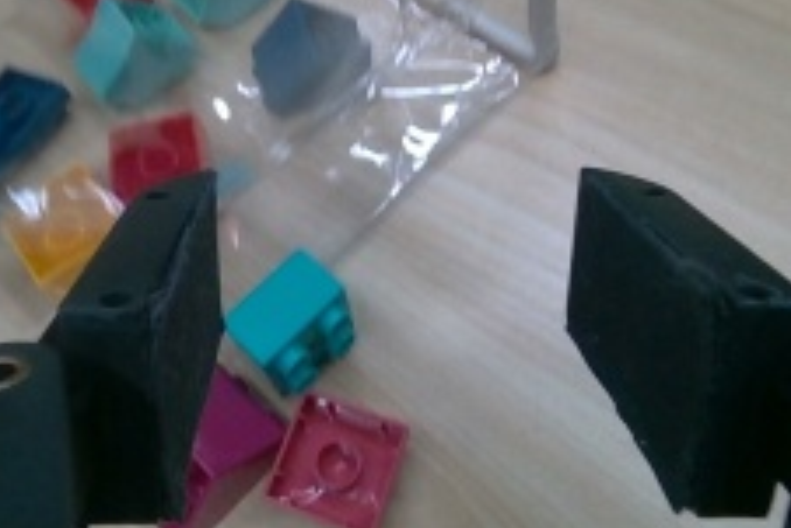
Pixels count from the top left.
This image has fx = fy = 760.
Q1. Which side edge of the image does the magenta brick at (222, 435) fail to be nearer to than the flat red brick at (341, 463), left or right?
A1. Right

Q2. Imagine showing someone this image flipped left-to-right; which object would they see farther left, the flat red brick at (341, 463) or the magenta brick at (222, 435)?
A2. The flat red brick

